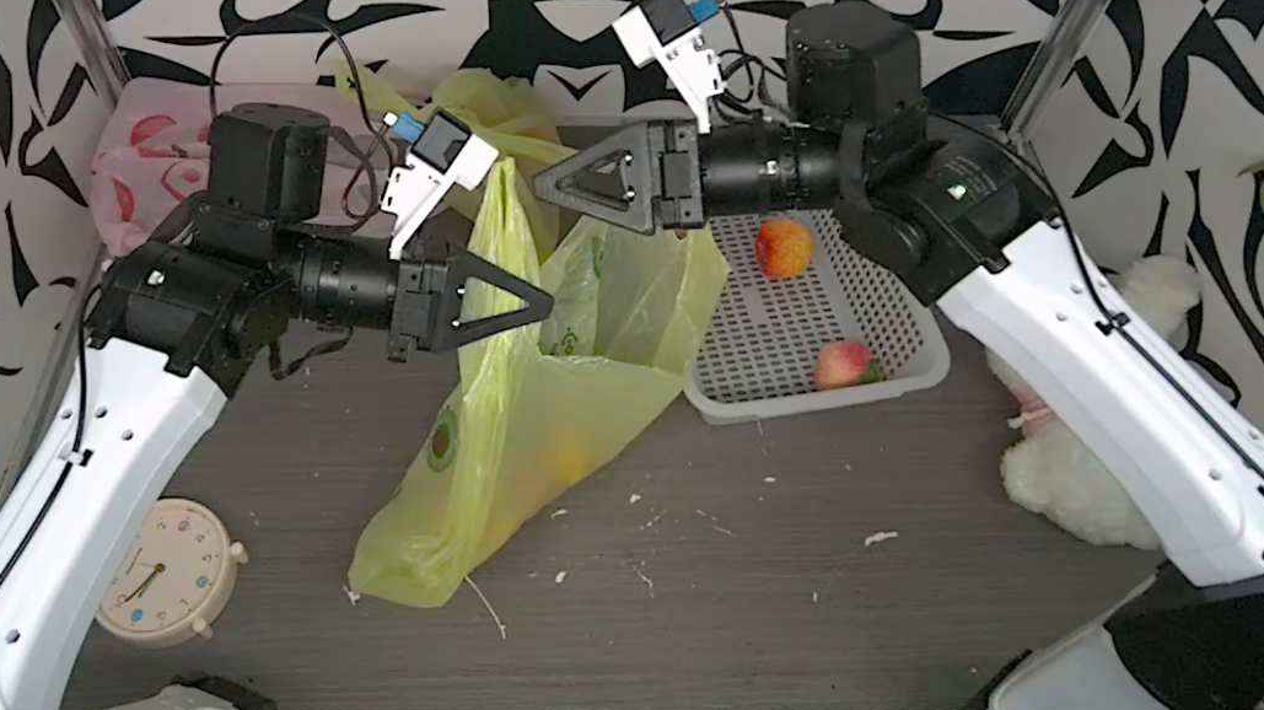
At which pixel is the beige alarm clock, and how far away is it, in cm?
(176, 579), 83.2 cm
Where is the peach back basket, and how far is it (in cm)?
(840, 366), 92.9 cm
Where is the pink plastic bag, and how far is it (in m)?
(141, 173), 1.105 m
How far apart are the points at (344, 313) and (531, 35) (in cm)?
67.7
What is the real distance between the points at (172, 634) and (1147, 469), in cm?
73.7
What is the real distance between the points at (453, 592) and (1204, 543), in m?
0.476
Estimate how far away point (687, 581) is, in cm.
86.3
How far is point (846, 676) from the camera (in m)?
0.808
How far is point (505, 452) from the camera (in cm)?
62.4
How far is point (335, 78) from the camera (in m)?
1.111
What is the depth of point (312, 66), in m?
1.208
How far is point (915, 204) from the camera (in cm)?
47.9
